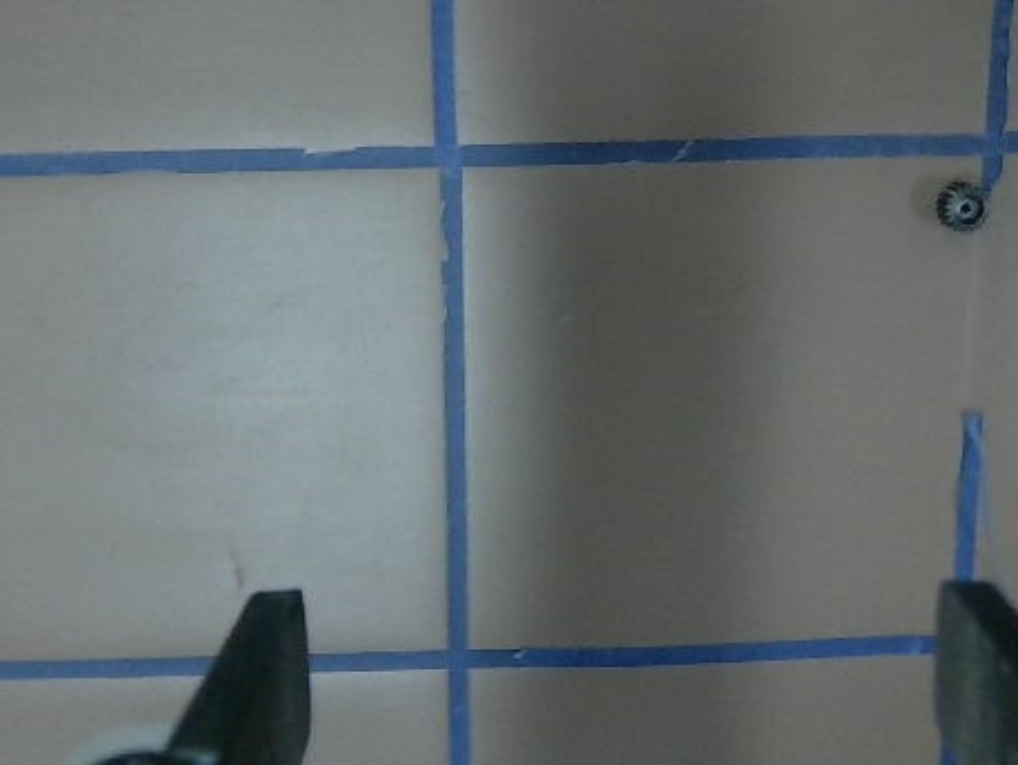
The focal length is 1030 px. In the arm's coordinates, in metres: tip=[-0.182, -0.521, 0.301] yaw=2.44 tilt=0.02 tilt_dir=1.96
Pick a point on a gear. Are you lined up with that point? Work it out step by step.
Gear: pixel (961, 207)
Going straight down, the gripper lands at: (553, 279)
Offset right in the picture ≈ 0.182 m
Offset up in the picture ≈ 0.028 m
Picture right, in the arm's axes = (cos(yaw), sin(yaw)) = (cos(2.44), sin(2.44)) = (-0.764, 0.645)
Picture up, in the arm's axes = (-sin(yaw), cos(yaw)) = (-0.645, -0.764)
Move = offset right × picture right + offset up × picture up = 0.182 × (-0.764, 0.645) + 0.028 × (-0.645, -0.764) = (-0.157, 0.096) m
New position = tip + move = (-0.182, -0.521) + (-0.157, 0.096) = (-0.339, -0.425) m
Distance to move = √((-0.157)² + 0.096²) = 0.184 m
Lined up (within 0.02 m)? 0.184 ≥ 0.02, so no
